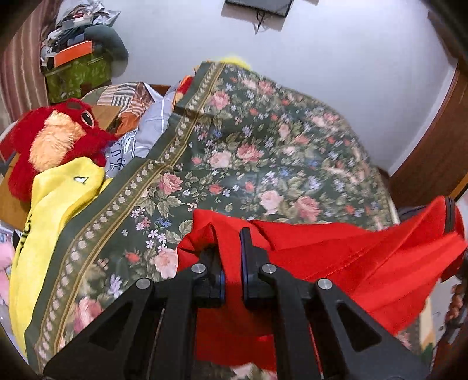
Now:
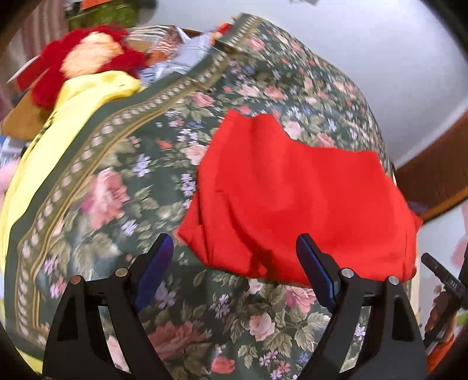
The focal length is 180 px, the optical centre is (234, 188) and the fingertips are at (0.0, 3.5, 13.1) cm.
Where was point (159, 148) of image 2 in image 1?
[129, 264]
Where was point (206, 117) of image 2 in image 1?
[173, 208]
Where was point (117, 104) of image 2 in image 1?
[79, 219]
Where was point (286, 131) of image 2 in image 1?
[263, 206]
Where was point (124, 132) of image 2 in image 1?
[92, 254]
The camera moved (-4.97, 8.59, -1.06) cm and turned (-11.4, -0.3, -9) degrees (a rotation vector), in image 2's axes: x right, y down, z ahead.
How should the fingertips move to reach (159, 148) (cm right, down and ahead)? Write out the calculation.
In image 1: (129, 264)
Lens distortion: too large to triangulate
Depth by eye ≈ 20.8 cm
Right of the camera ≈ -9.4 cm
Down from the camera ≈ -4.9 cm
From the fingertips = (right, down, depth) - fingertips = (-9.4, -4.9, 20.8) - (0.0, 3.5, 13.1) = (-9.4, -8.4, 7.7) cm
Would closing now pinch that exact spot? no
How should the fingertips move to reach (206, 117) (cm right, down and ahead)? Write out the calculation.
In image 1: (173, 208)
Lens distortion: too large to triangulate
Depth by eye ≈ 30.1 cm
Right of the camera ≈ -5.1 cm
Down from the camera ≈ -12.5 cm
From the fingertips = (right, down, depth) - fingertips = (-5.1, -12.5, 30.1) - (0.0, 3.5, 13.1) = (-5.1, -16.0, 17.0) cm
Would closing now pinch that exact spot? no
